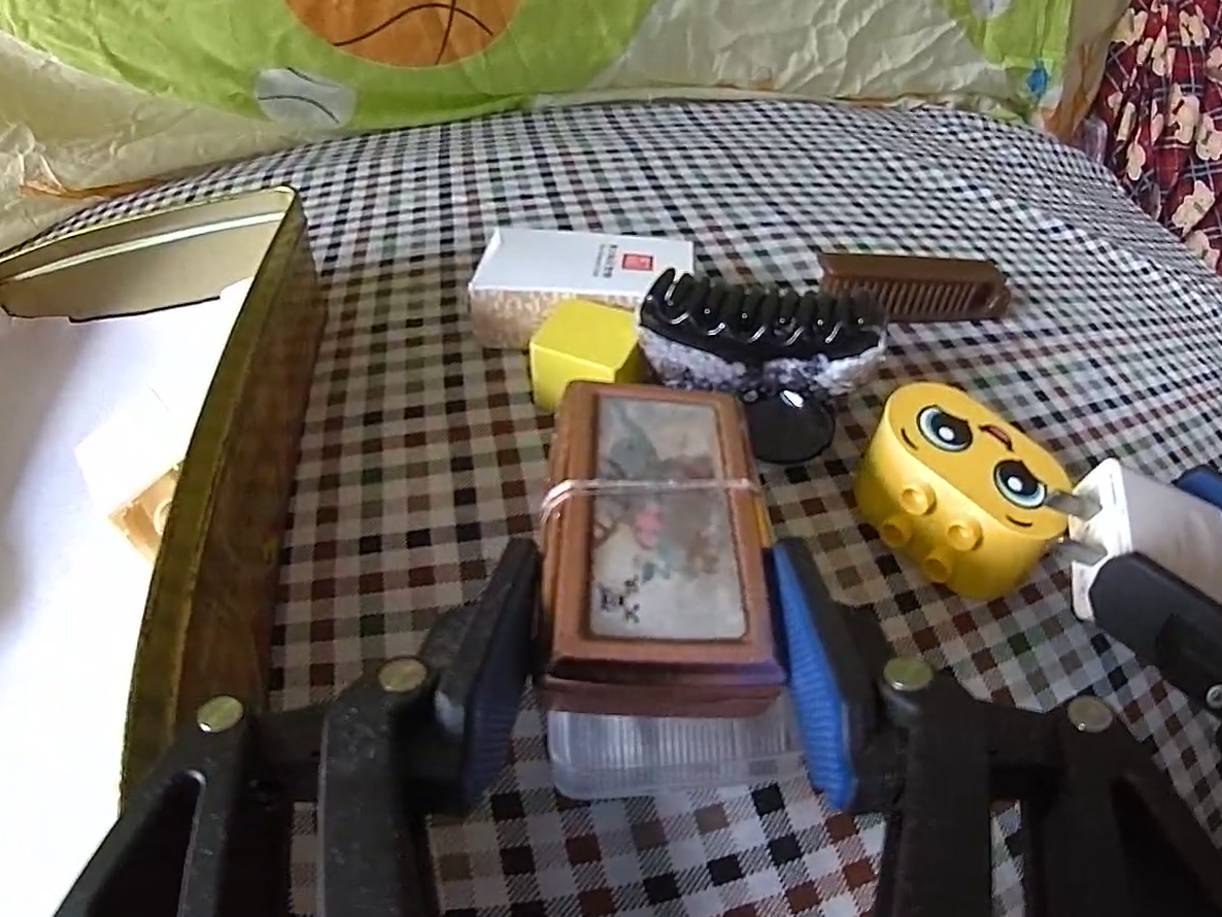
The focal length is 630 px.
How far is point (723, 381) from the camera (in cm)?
17.9
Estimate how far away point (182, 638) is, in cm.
8.6
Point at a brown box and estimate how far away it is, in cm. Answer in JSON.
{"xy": [652, 581], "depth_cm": 10.5}
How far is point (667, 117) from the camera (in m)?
0.397
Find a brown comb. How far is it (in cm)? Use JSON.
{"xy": [916, 289], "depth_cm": 23.4}
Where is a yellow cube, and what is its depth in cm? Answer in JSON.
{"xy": [589, 339], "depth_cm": 18.3}
